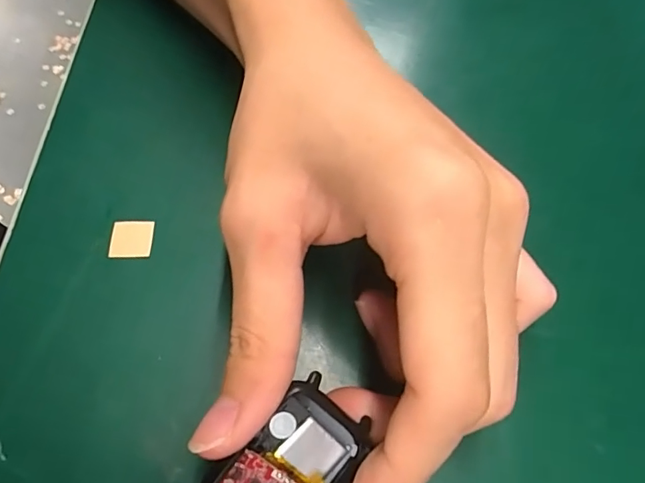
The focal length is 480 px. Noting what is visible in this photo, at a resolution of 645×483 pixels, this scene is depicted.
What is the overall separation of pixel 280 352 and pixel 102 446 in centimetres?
7.2

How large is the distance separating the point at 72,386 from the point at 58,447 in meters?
0.019

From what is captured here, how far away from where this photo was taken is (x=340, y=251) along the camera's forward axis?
0.539 ft

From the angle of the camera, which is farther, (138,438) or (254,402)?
(138,438)

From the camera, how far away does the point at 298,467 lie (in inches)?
5.26

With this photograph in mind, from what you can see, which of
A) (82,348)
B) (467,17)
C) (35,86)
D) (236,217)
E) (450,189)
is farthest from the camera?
(35,86)

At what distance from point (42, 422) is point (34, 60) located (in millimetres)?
1355

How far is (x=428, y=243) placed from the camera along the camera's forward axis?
0.110 metres

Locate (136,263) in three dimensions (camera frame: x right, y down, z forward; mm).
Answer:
(-69, 8, 173)

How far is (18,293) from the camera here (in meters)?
0.166

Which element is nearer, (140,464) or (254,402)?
(254,402)

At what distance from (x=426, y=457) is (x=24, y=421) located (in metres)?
0.124

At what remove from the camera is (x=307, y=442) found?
13.4 centimetres

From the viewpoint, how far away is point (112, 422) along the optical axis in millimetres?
150

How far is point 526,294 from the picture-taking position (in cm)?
15.9

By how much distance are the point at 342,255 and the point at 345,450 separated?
0.200 feet

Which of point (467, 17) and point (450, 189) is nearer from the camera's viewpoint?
point (450, 189)

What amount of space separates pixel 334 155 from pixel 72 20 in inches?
57.98

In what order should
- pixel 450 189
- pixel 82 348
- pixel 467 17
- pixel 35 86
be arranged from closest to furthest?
pixel 450 189, pixel 82 348, pixel 467 17, pixel 35 86

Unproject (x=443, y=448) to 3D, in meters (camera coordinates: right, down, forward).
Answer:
(0.029, 0.050, 0.118)

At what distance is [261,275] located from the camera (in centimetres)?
12.8

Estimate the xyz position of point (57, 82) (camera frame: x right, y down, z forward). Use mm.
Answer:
(-676, -407, 1176)

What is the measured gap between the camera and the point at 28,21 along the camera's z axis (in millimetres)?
1243
